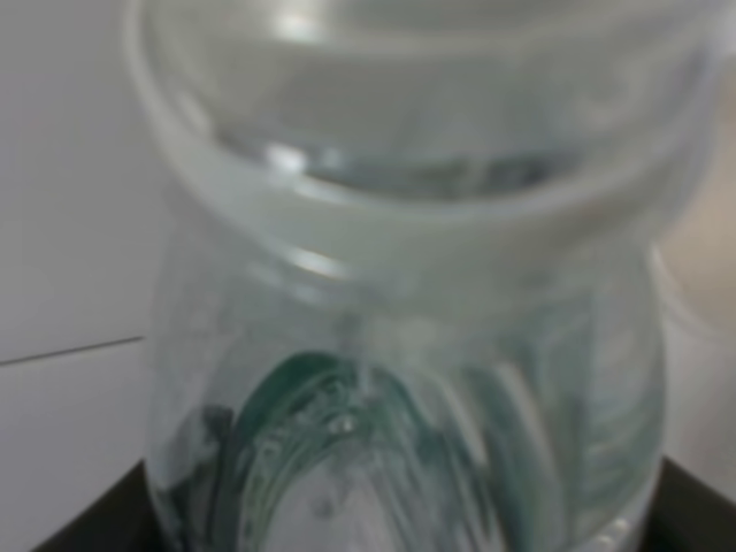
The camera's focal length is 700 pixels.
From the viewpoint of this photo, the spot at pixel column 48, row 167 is 27 cm away.
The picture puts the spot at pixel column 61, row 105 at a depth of 26 cm.
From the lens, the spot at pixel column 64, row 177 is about 28 cm away.
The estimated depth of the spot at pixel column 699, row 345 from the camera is 28 cm.
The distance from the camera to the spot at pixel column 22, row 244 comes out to 29 cm.
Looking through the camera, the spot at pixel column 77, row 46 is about 26 cm away.
